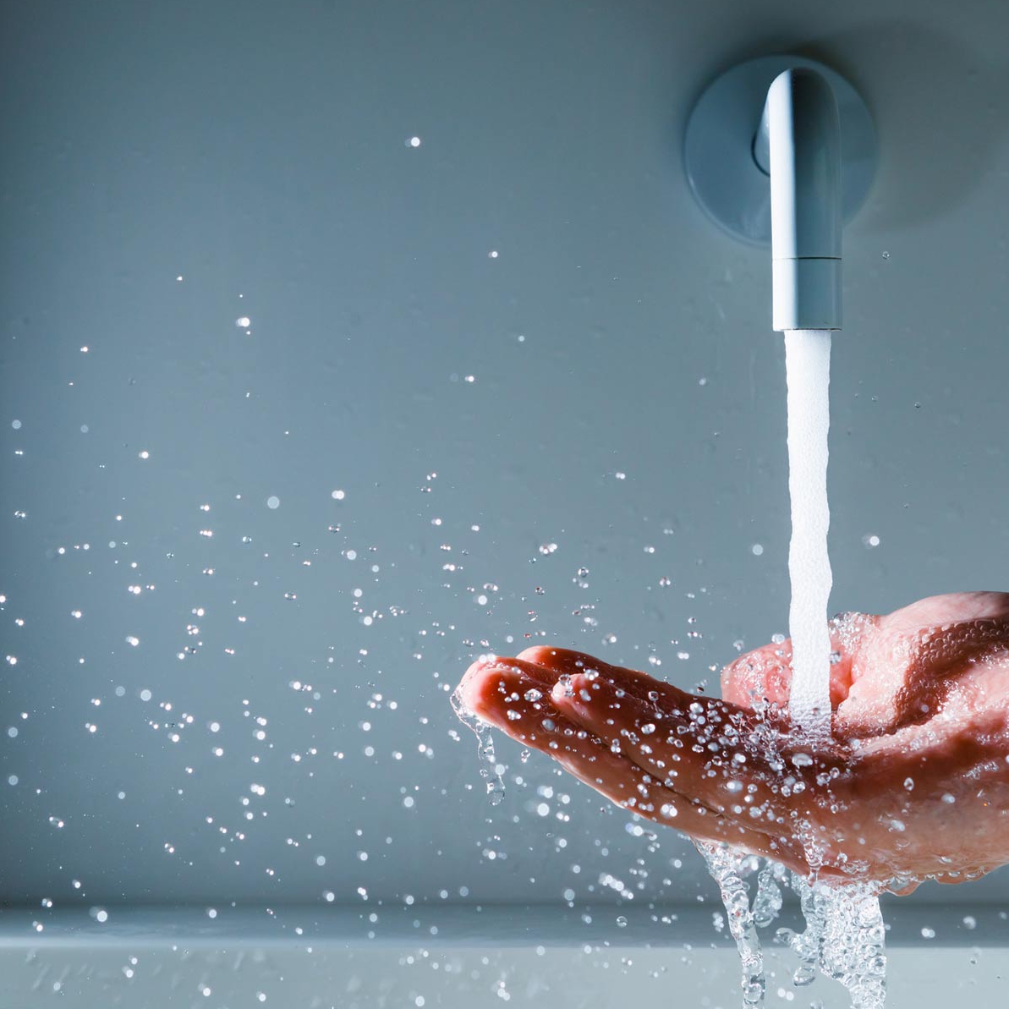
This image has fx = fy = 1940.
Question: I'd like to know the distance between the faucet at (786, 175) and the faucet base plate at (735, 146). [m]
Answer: 0.075 metres

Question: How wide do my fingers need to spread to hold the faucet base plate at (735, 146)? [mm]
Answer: 58 millimetres

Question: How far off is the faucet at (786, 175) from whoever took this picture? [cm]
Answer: 51.4 centimetres

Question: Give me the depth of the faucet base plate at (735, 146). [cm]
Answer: 58.6 centimetres

